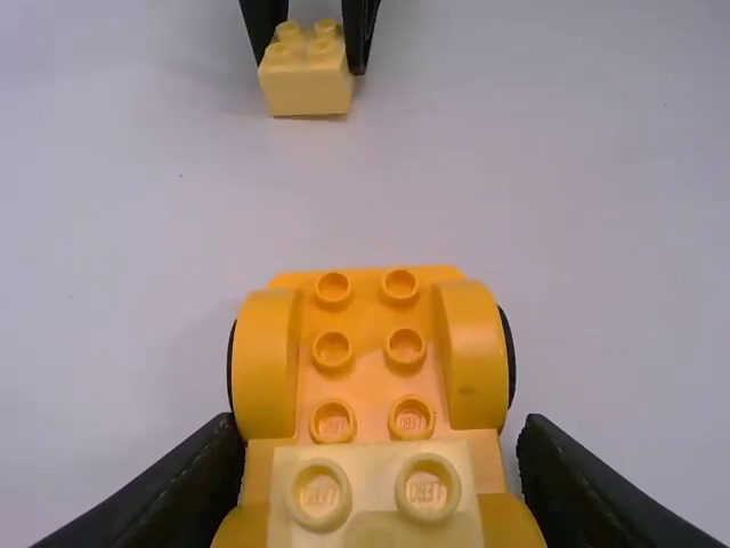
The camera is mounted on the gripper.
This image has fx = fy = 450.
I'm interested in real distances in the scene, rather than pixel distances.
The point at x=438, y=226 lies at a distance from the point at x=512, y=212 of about 26 millimeters.
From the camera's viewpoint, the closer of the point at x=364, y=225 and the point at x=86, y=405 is the point at x=86, y=405.
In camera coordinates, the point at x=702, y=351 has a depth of 123 millimeters.
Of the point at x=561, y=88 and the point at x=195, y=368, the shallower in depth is the point at x=195, y=368.
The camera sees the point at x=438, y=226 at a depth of 148 millimeters.
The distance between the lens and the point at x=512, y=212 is 151 millimeters.
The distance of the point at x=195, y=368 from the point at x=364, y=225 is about 67 millimeters.
